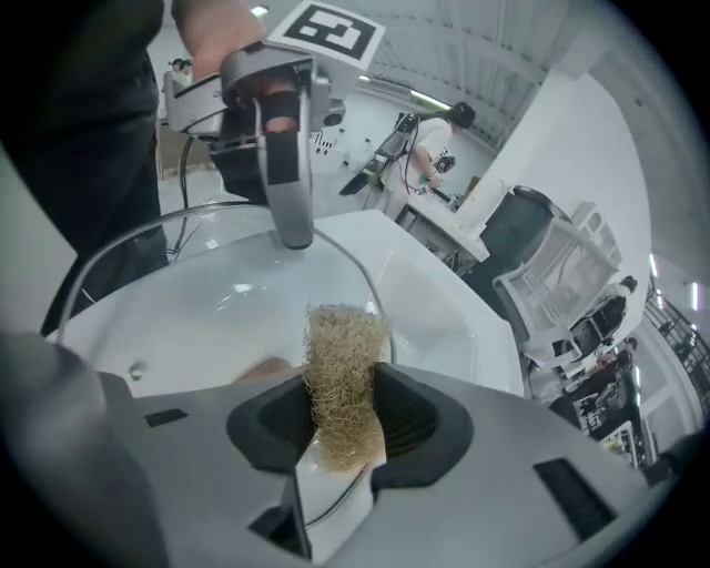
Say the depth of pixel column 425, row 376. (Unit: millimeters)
The range from the camera to pixel column 425, row 376 is 77 mm.
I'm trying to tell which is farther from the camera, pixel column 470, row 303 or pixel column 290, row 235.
Of pixel column 470, row 303 and pixel column 290, row 235, the more remote from the camera is pixel column 470, row 303.
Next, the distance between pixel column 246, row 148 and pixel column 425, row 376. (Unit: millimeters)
The Euclidean distance from pixel column 246, row 148 to pixel column 425, row 376 measures 187 mm.
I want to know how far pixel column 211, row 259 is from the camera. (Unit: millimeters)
Along the camera's viewing axis, pixel column 211, row 259 is 114 mm out.
